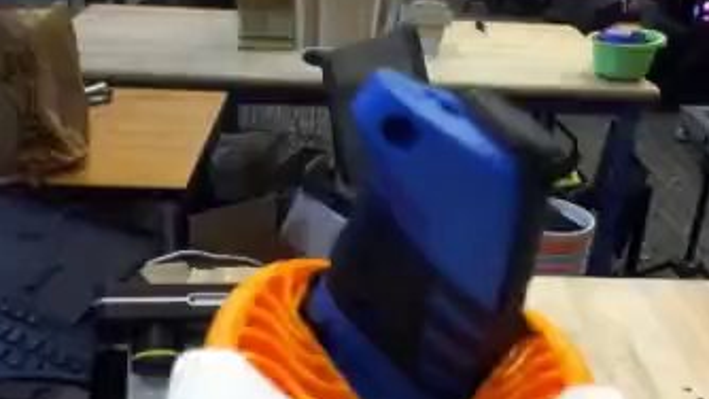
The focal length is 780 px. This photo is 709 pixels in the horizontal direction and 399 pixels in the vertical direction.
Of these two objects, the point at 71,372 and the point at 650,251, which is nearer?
the point at 71,372

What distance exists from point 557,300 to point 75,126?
97.4 centimetres

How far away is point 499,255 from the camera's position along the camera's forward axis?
6.48 inches

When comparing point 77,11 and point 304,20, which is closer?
point 304,20

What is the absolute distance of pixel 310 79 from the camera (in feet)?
7.162

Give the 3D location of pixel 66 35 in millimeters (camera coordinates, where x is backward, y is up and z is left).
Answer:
(-1387, 282, 494)

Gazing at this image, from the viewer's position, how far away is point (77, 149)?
146.8 centimetres

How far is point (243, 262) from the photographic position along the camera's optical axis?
98.5 cm

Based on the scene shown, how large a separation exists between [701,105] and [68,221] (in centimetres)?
465.5

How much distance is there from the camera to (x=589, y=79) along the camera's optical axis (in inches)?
95.87

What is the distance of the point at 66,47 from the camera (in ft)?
4.575

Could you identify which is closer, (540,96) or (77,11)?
(540,96)

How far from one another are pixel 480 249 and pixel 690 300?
845 mm

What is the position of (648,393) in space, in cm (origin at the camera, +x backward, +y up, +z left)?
(-73.8, -19.1, -28.8)

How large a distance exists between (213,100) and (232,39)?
2.335ft

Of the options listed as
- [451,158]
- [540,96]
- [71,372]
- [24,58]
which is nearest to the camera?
[451,158]

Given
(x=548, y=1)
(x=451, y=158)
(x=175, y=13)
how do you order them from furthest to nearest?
(x=548, y=1) → (x=175, y=13) → (x=451, y=158)

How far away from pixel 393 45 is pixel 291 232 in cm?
93.6

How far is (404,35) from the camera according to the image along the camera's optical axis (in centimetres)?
203.1

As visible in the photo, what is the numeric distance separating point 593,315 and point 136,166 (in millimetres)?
939

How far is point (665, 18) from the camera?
4.706m

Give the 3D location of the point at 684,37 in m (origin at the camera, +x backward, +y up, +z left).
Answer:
(-4.660, 0.987, -2.003)

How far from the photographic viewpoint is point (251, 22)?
2.529 m
